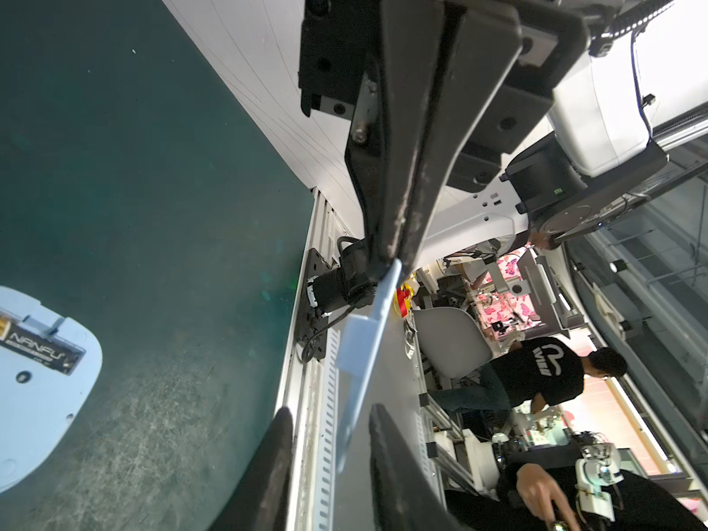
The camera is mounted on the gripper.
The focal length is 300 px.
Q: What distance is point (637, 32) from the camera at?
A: 19cm
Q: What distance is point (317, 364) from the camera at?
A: 47cm
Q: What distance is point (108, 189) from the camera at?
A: 27cm
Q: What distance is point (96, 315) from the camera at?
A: 22cm
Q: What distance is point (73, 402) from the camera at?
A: 17cm
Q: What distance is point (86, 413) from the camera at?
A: 20cm
